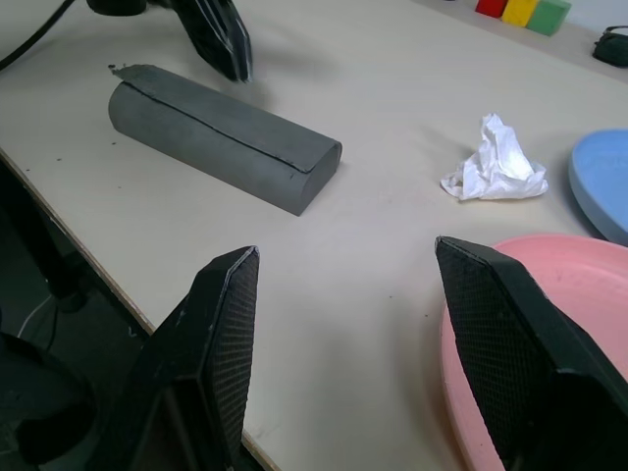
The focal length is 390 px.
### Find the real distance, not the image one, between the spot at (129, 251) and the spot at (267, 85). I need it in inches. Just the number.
8.2

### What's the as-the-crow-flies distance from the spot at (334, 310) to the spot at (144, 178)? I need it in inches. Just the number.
5.9

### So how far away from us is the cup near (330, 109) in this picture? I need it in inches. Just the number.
No cup in view.

